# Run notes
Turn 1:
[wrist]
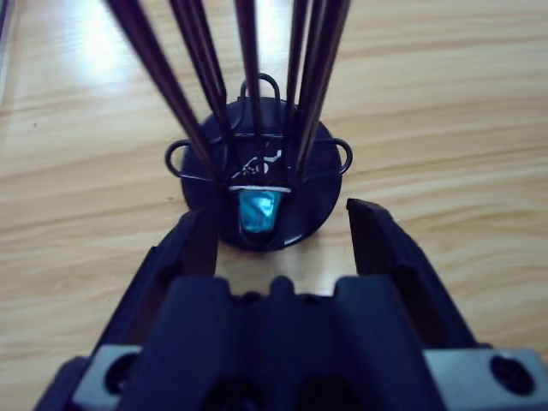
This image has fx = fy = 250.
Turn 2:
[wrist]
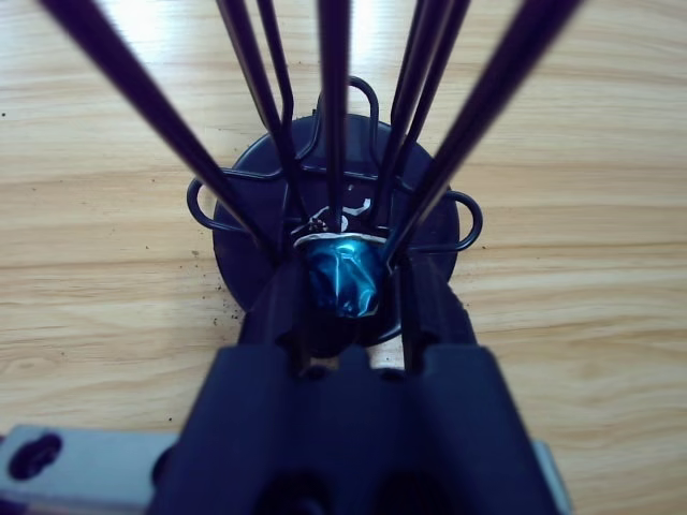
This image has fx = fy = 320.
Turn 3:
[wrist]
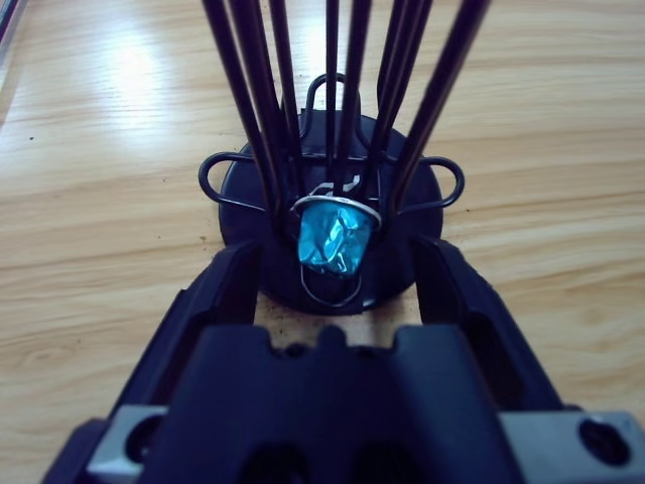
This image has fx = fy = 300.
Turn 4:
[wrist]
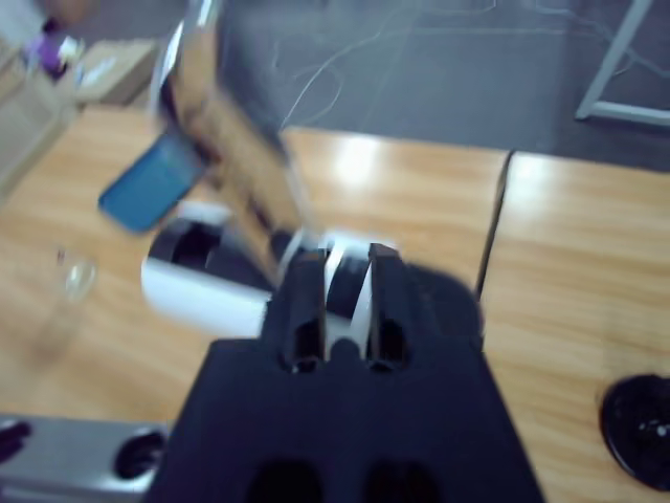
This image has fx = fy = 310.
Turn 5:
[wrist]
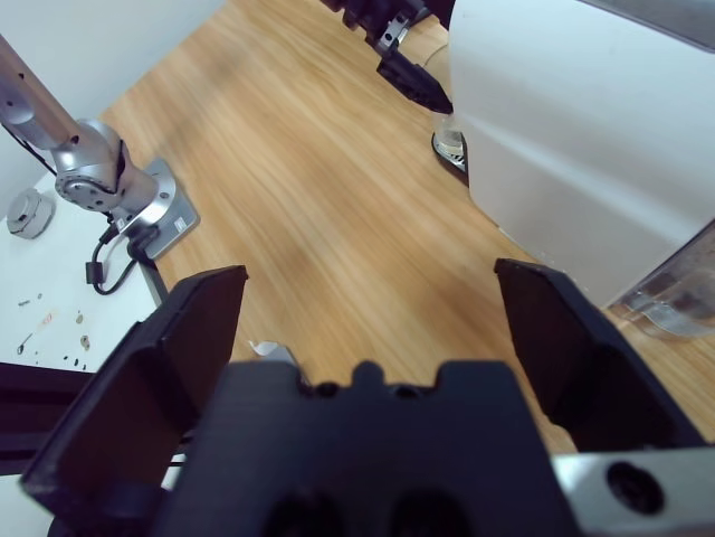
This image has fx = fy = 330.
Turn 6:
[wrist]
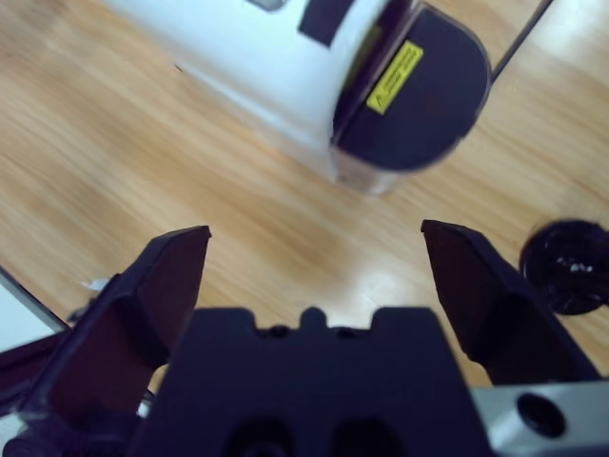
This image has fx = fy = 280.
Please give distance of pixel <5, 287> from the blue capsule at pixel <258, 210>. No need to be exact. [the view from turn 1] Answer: About 177 millimeters
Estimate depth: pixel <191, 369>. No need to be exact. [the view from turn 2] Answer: About 137 millimeters
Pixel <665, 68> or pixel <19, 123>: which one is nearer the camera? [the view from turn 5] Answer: Pixel <665, 68>
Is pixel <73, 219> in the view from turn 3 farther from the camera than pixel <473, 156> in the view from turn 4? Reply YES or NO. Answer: NO
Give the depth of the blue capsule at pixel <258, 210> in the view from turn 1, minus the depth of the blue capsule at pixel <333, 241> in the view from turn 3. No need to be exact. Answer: 33 millimeters
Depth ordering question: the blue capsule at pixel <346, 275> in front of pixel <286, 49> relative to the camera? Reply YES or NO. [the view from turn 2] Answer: YES
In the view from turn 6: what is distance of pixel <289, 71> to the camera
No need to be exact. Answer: About 152 millimeters
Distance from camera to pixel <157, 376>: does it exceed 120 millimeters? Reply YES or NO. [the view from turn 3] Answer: NO
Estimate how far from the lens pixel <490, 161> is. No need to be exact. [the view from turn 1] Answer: About 192 millimeters
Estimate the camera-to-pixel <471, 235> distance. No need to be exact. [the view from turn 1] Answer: About 180 millimeters
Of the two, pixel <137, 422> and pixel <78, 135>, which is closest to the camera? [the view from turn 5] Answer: Pixel <137, 422>
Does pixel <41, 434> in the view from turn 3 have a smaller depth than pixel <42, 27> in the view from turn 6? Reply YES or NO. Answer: YES
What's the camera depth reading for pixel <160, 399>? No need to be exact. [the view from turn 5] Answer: About 81 millimeters
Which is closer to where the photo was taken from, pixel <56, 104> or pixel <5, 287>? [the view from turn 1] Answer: Pixel <5, 287>
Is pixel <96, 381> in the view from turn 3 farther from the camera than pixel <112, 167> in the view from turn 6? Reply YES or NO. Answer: NO
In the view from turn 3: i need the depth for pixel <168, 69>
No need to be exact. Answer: About 178 millimeters
